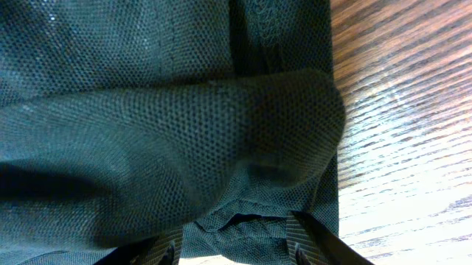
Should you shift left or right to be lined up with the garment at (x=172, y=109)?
left
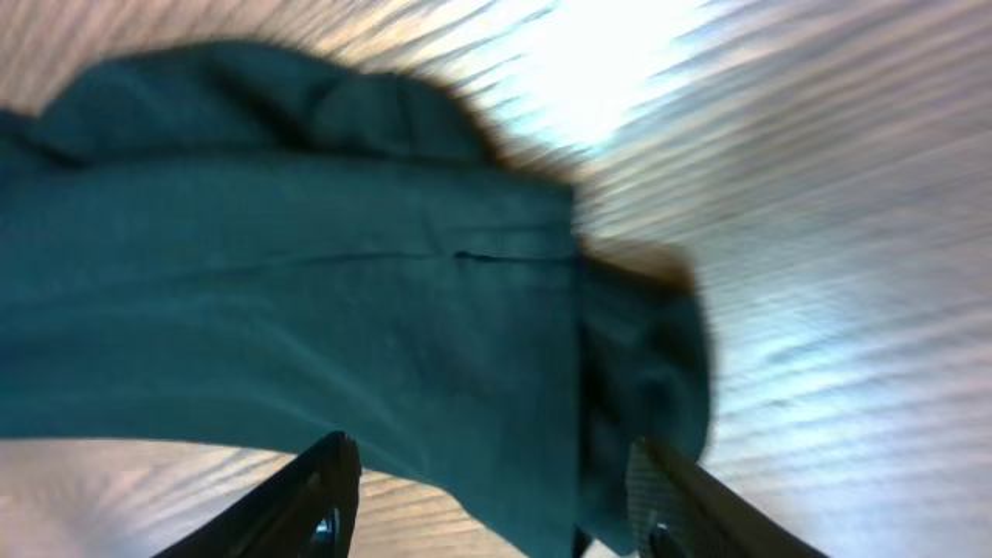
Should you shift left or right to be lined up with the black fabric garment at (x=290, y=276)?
left
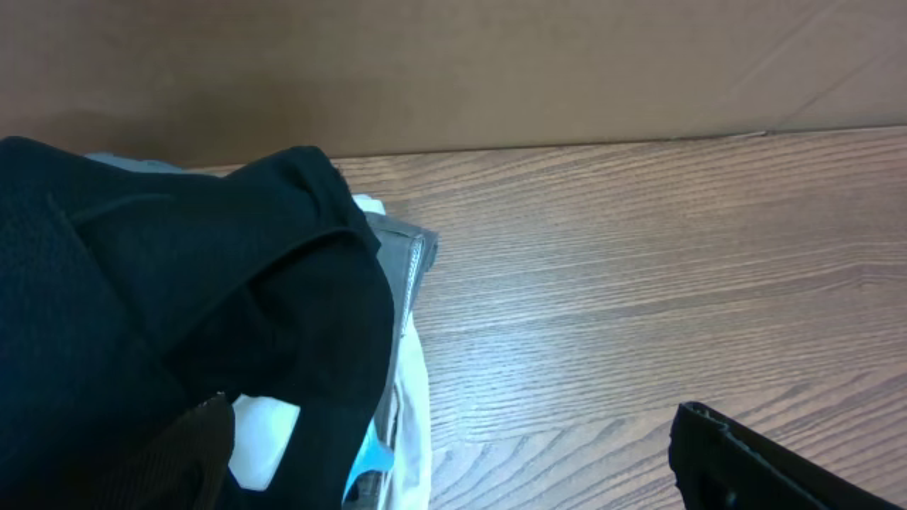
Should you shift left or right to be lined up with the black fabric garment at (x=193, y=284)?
left
